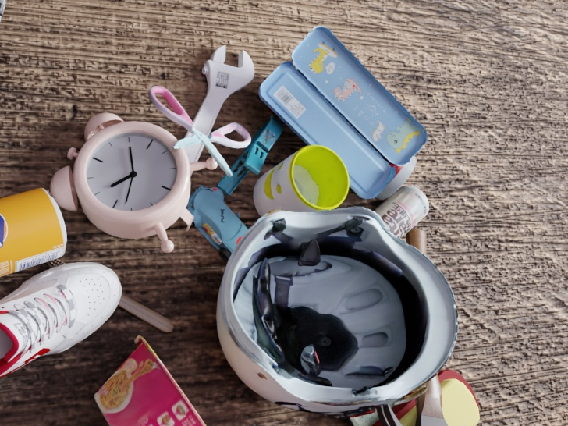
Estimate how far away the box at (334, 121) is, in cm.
91.4
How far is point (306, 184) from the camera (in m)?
0.86
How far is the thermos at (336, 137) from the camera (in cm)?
97.6
